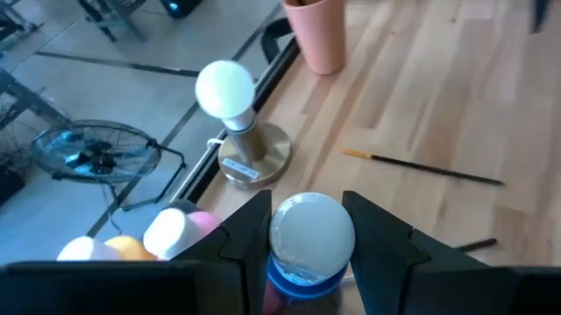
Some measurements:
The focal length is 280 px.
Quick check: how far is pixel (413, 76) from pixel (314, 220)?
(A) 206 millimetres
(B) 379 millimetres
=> (B)
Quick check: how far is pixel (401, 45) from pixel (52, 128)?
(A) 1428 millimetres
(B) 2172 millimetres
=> (A)
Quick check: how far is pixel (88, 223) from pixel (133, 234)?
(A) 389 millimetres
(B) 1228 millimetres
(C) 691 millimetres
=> (A)
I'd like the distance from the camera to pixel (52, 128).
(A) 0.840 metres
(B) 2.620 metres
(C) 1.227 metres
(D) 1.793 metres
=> (C)
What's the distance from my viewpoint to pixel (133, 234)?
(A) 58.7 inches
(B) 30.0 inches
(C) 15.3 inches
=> (A)
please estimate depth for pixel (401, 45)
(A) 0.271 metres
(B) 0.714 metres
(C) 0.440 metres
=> (C)
